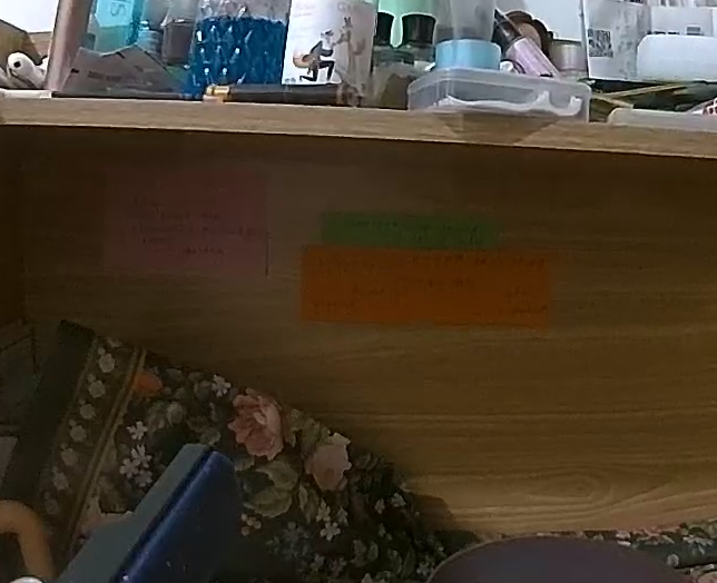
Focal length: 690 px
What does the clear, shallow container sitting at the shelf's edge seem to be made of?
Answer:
Clear plastic
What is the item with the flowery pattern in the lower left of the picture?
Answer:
A piece of floral fabric
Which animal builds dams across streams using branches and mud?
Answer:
The beaver
I need the actual distance from the wooden shelf @ <412, 128> to the spot at <659, 40>, not the on-screen one. Answer in a sentence.
Answer:
A string stretched from the wooden shelf @ <412, 128> to the spot at <659, 40> would measure 17.3 cm.
How far is the spot at <274, 125> from me, looking through this camera? Answer in a sentence.
Answer:
Seen from the camera, the spot at <274, 125> lies at a depth of 33.1 cm.
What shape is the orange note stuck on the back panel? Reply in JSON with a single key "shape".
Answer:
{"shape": "rectangle"}
Is the gap between the camera and the wooden shelf @ <412, 128> smaller than 20 cm?
Answer:
no
Depth-wise, which is further back, the spot at <659, 40> or the spot at <630, 240>? Answer in a sentence.
Answer:
Comparing how far the spot at <659, 40> and the spot at <630, 240> are from the camera, the farther is the spot at <630, 240>.
